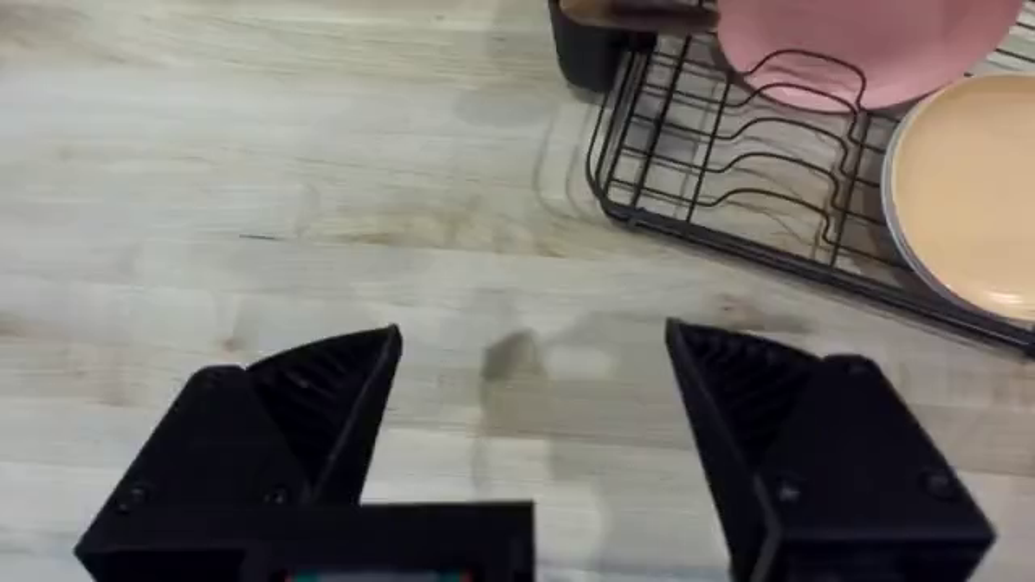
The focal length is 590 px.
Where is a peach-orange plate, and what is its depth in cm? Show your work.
Location: (971, 193)
Edges: (957, 81), (957, 303)
Span in the image = 303 - 81 = 222 px
Physical span: about 15.7 cm
Depth = focal length * physical span / span in the image = 590 * 15.7 / 222 = 41.7 cm
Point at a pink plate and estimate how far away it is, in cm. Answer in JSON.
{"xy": [875, 47], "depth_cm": 41.4}
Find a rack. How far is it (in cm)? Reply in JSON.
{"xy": [730, 178], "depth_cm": 46.1}
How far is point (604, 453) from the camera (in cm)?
43.5
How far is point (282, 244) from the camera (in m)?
0.462
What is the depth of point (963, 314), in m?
0.442
